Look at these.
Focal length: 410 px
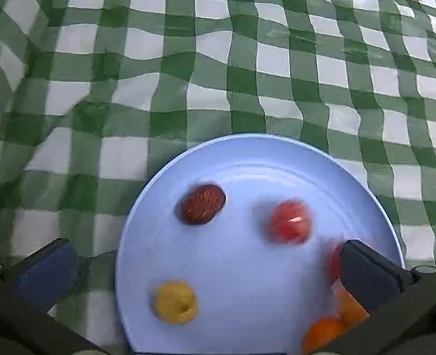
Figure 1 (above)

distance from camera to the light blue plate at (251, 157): 28.6 cm
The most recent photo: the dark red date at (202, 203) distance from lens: 25.9 cm
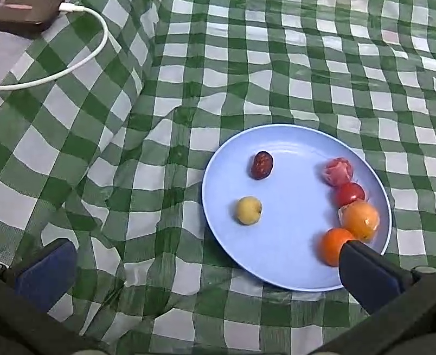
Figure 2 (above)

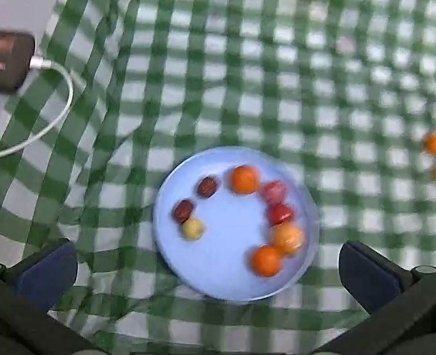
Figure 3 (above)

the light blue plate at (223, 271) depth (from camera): 46.6 cm
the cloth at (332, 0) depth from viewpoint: 65.8 cm
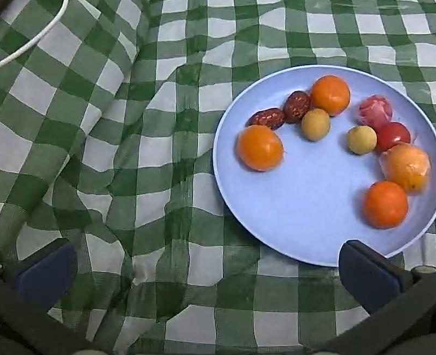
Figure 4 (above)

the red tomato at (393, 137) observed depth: 32.2 cm
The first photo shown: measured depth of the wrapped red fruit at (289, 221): 26.1 cm
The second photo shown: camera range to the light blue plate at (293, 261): 37.4 cm
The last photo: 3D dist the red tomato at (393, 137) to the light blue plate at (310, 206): 9.5 cm
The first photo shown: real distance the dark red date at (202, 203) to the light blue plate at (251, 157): 5.2 cm
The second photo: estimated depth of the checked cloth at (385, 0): 61.7 cm
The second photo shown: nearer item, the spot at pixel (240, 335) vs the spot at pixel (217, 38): the spot at pixel (240, 335)
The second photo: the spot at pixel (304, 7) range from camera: 63.2 cm
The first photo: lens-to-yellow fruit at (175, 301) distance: 22.7 cm
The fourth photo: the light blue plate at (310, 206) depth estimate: 31.7 cm
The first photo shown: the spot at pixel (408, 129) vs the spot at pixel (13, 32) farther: the spot at pixel (408, 129)
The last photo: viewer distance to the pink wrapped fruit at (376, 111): 33.3 cm
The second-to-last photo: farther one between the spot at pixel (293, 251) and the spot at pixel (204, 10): the spot at pixel (204, 10)
